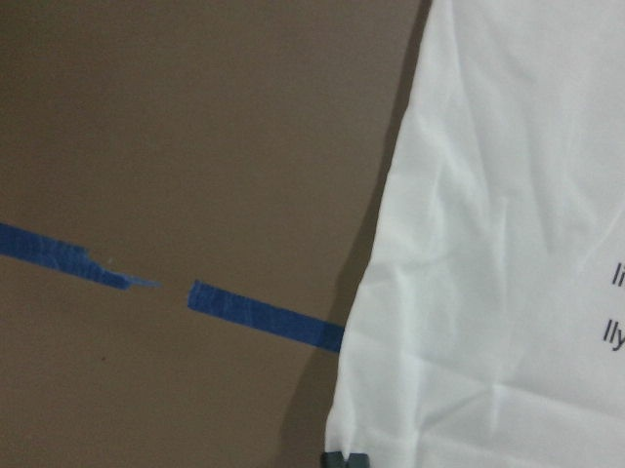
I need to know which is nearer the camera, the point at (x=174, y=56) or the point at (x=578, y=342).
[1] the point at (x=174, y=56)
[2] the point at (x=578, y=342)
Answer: 1
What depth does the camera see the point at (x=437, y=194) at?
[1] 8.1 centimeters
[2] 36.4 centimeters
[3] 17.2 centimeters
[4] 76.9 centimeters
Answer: 3
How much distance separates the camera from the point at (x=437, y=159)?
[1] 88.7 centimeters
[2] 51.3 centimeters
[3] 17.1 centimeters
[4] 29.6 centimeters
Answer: 3
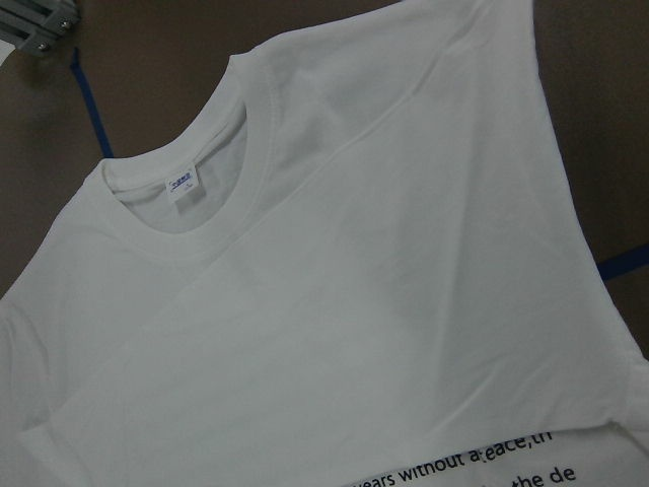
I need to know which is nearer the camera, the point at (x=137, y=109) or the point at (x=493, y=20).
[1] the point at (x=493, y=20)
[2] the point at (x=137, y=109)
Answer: 1
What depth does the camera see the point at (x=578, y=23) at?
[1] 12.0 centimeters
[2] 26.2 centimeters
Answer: 2
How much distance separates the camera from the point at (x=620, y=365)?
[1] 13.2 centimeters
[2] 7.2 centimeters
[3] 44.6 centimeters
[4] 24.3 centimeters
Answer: 4
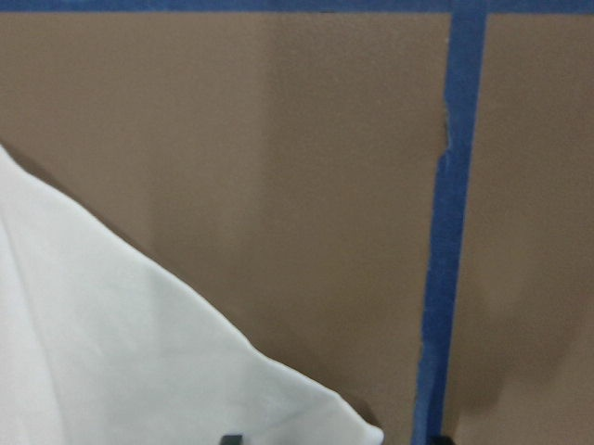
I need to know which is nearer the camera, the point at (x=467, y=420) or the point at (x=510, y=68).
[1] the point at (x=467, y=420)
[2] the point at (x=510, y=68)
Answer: 2
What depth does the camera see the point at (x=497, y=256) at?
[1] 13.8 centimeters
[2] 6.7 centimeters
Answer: 1
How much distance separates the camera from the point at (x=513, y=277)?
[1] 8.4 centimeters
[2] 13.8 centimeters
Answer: 2
